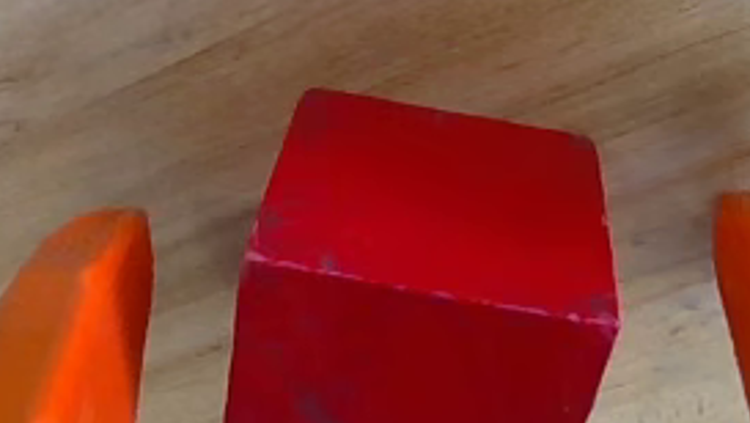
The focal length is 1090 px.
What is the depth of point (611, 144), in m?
0.14
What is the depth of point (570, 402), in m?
0.11
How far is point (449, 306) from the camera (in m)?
0.11
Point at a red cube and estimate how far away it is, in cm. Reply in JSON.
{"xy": [429, 317], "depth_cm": 11.0}
